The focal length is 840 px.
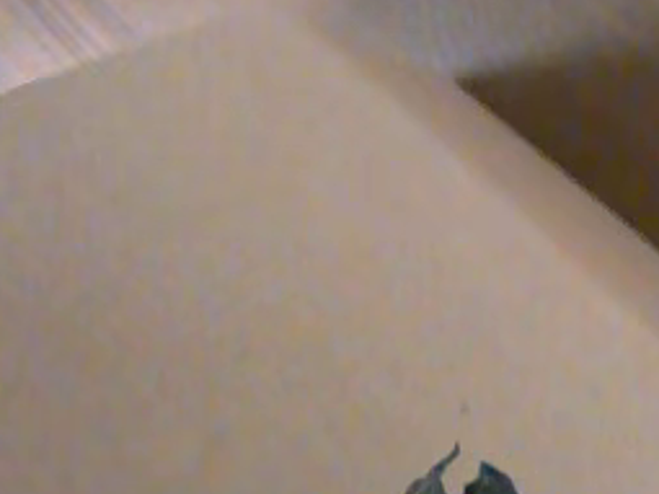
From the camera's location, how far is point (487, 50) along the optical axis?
0.994 feet

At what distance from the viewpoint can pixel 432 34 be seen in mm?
317

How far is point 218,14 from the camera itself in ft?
1.270

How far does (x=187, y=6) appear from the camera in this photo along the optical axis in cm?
39.9

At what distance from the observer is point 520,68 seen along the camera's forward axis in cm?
29.4

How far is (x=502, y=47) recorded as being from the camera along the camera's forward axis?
299 millimetres
